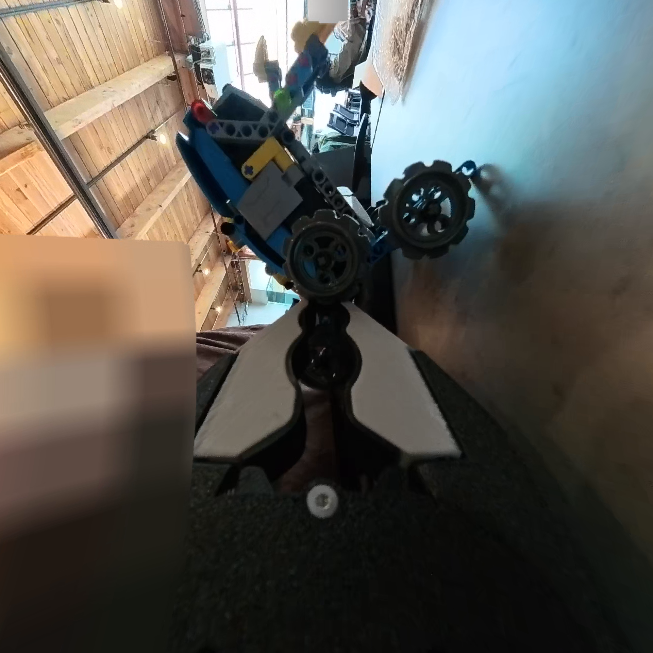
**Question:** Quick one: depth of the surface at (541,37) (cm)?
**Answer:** I'd estimate 10 cm.

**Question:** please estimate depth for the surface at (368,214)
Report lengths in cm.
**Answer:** 23 cm from the camera.

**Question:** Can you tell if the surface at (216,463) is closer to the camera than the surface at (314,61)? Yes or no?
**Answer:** yes

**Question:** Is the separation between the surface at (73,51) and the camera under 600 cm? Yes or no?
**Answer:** yes

